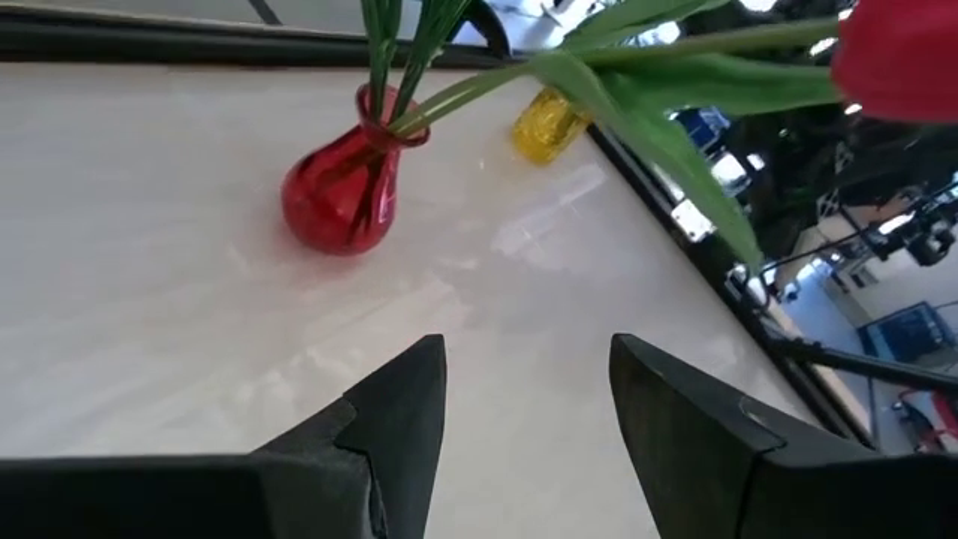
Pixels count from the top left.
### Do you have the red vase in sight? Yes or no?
Yes

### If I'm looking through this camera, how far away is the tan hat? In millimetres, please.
I can't tell, because I don't see any tan hat.

